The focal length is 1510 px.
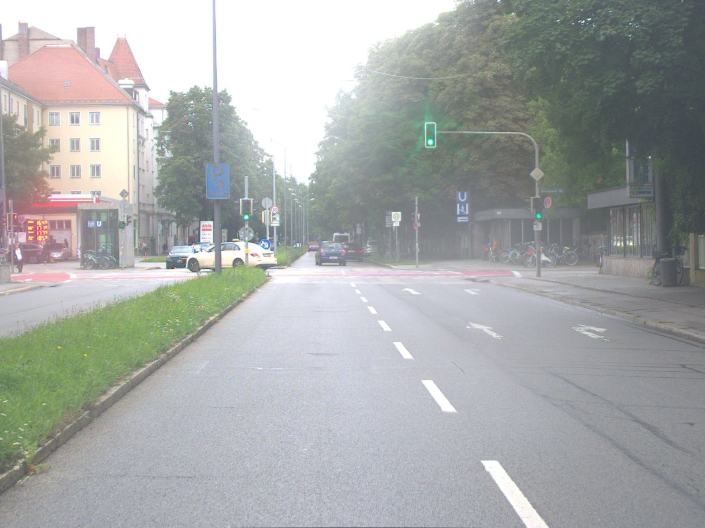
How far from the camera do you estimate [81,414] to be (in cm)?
1161

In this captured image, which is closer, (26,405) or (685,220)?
(26,405)

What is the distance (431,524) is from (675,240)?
118 ft

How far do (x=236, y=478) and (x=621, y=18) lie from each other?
20.3 meters

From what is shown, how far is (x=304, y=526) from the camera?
8029 mm

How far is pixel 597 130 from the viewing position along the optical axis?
33.6m

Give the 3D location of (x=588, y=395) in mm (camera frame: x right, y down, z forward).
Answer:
(2299, 1278, 14752)

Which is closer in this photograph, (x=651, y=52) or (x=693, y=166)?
(x=651, y=52)

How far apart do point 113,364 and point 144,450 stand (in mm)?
3327

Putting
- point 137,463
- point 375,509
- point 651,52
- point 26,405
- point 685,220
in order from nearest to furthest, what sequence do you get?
point 375,509
point 137,463
point 26,405
point 651,52
point 685,220

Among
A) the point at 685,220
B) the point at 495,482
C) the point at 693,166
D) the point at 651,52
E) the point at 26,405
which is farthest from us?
the point at 685,220

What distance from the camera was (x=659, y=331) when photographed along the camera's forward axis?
85.6ft

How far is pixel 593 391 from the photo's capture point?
1521 centimetres

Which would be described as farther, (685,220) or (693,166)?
(685,220)

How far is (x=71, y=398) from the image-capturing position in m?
11.4

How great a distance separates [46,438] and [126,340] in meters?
6.22

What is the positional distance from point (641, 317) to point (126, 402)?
18.5 meters

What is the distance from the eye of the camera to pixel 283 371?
57.1 feet

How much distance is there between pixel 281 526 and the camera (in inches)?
315

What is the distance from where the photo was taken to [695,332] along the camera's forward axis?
84.5 ft

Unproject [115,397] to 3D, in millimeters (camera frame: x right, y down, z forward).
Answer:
(-2104, 1181, 13411)

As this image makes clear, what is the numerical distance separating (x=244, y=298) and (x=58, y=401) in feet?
71.9

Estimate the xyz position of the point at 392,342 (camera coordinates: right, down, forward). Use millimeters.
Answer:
(592, 1140, 22112)
